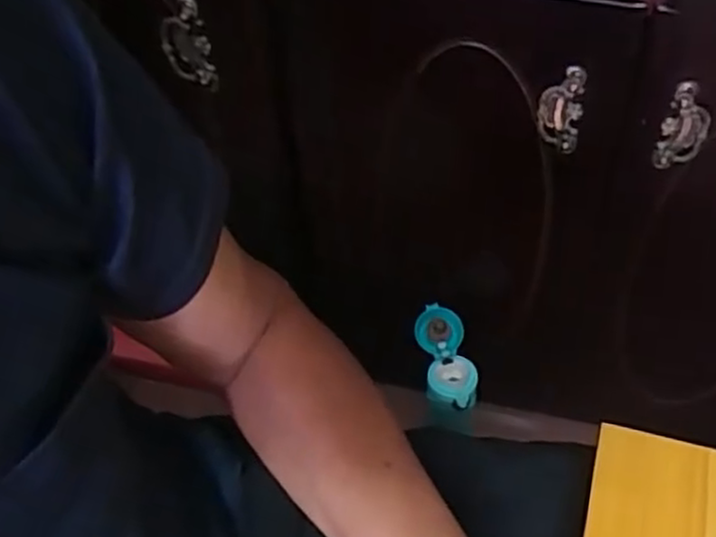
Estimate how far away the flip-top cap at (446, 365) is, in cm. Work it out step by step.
Endpoints: (435, 302), (460, 410)
True span ~ 13.6 cm
Apparent span = sqrt((460 - 435)**2 + (410 - 302)**2) = 111 px
Focal length ~ 730 px
Distance = focal length * true span / apparent span = 730 * 13.6 / 111 = 89.4 cm
